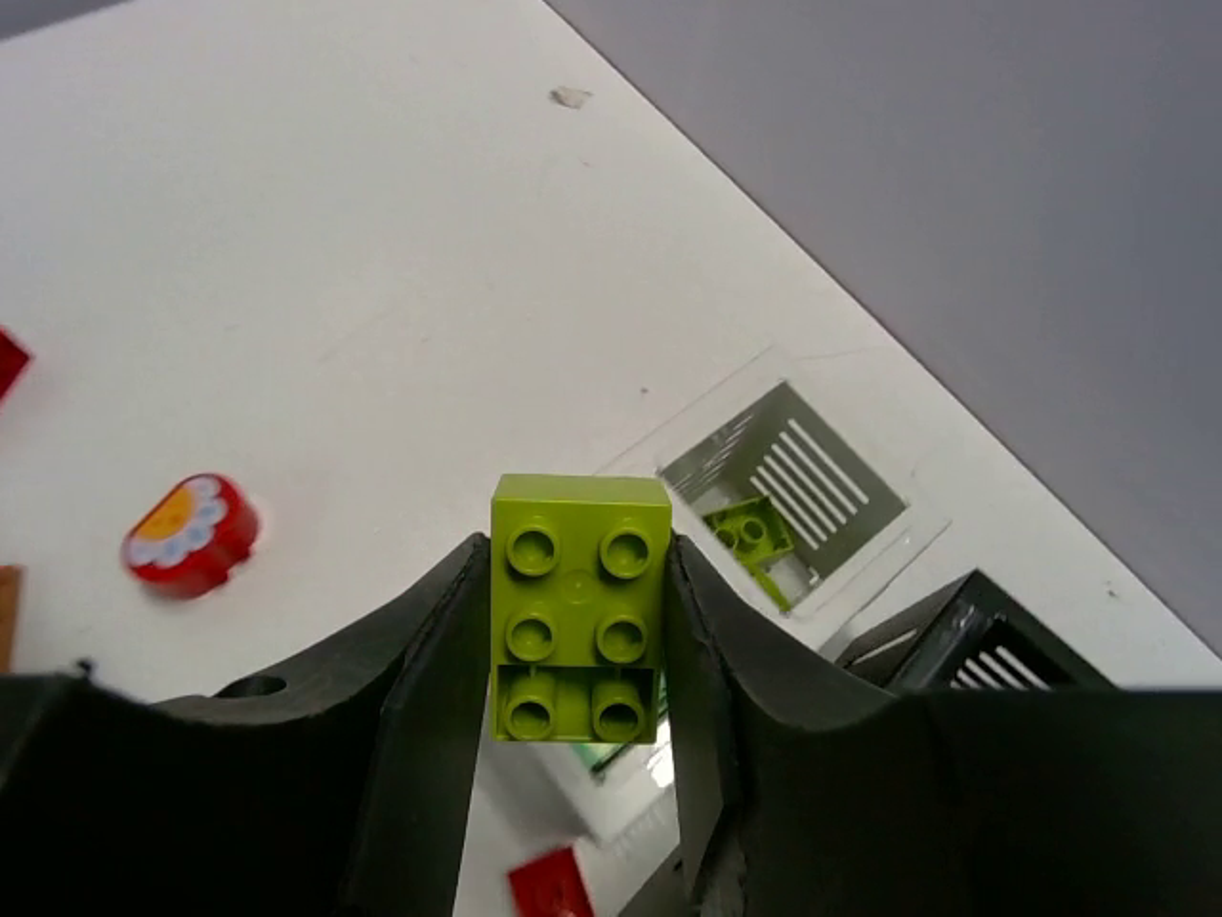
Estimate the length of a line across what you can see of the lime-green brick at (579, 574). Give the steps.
Physical size ≈ 4.8 cm
Opposite edges: (575, 739), (582, 478)
Size in pixels = √((582 - 575)² + (739 - 478)²) = 261 px
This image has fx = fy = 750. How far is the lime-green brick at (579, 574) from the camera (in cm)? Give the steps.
Depth = focal length · physical size / size in pixels = 750 · 4.8 / 261 = 13.8 cm
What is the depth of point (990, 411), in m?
0.473
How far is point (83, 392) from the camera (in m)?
0.434
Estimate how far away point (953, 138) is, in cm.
39.6
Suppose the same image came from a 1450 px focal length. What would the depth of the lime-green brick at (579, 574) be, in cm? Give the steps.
Depth = focal length · physical size / size in pixels = 1450 · 4.8 / 261 = 26.7 cm
